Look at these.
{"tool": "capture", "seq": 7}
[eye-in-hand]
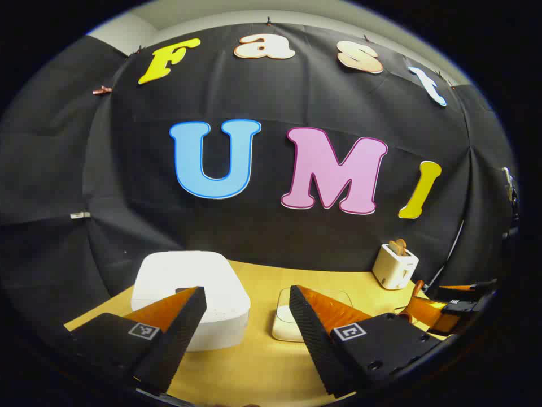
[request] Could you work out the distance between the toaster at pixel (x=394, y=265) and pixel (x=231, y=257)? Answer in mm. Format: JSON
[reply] {"value_mm": 704}
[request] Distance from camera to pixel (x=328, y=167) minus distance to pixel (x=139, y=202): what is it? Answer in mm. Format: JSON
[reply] {"value_mm": -92}
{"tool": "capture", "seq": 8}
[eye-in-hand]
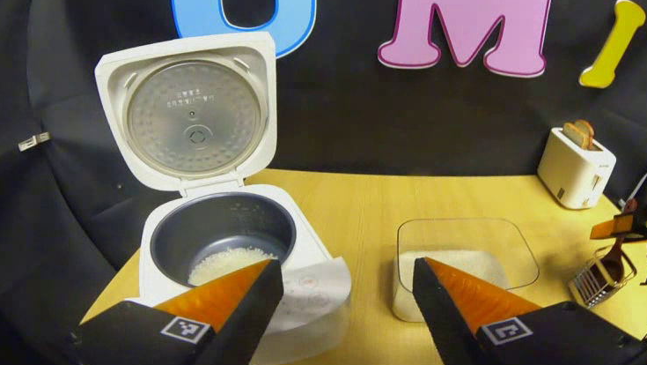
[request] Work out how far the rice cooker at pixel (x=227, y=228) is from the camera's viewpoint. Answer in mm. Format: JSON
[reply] {"value_mm": 445}
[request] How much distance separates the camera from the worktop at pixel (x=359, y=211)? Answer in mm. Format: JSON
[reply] {"value_mm": 603}
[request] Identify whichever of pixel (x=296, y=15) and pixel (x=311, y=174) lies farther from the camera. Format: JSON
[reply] {"value": "pixel (x=311, y=174)"}
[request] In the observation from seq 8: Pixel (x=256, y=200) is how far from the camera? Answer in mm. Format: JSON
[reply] {"value_mm": 409}
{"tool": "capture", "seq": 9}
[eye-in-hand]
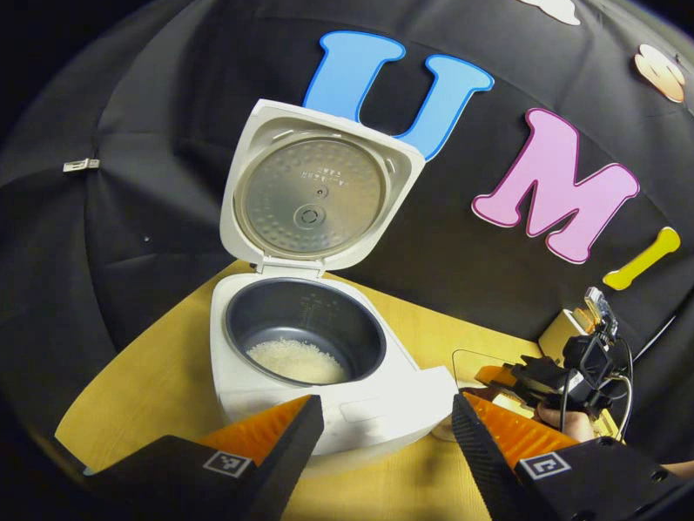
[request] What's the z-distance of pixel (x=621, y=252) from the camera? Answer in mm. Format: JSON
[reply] {"value_mm": 445}
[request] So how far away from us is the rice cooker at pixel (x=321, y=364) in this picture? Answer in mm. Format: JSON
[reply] {"value_mm": 386}
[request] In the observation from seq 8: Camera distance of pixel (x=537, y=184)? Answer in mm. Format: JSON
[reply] {"value_mm": 634}
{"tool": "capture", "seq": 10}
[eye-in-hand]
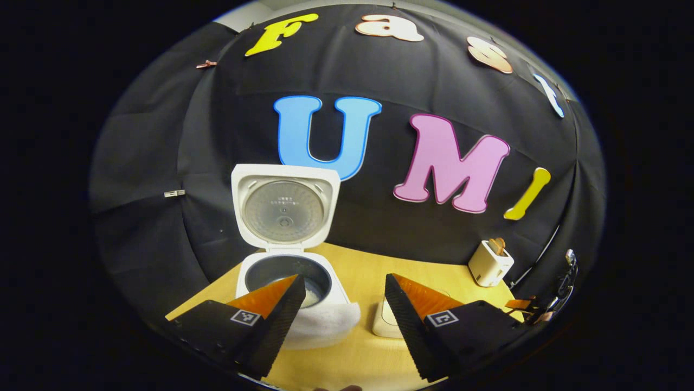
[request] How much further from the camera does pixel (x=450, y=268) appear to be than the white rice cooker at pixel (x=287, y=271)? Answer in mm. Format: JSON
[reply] {"value_mm": 219}
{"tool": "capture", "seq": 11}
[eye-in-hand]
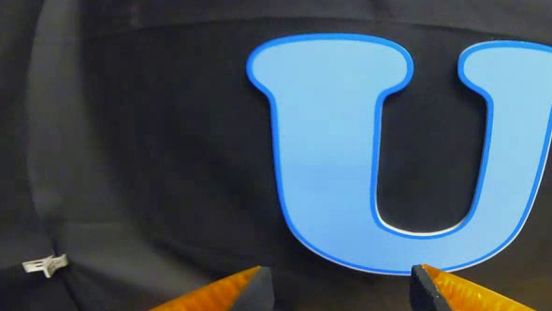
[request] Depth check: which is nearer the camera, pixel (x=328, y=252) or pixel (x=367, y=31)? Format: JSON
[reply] {"value": "pixel (x=367, y=31)"}
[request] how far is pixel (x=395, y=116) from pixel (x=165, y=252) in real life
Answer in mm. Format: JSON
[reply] {"value_mm": 487}
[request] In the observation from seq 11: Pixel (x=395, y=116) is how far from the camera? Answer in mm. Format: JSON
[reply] {"value_mm": 259}
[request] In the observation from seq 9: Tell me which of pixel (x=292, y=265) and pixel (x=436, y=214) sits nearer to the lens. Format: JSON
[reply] {"value": "pixel (x=292, y=265)"}
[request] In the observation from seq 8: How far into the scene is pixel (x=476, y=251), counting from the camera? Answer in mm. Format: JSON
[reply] {"value_mm": 433}
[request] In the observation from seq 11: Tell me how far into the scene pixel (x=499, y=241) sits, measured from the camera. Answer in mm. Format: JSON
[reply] {"value_mm": 252}
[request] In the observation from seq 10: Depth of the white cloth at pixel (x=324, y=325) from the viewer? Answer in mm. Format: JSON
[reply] {"value_mm": 204}
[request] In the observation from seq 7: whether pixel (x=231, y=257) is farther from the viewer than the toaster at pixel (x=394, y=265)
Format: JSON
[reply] {"value": true}
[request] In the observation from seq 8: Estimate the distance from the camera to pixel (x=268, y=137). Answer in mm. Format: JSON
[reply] {"value_mm": 408}
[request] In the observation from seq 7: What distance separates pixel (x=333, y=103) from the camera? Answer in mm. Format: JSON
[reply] {"value_mm": 484}
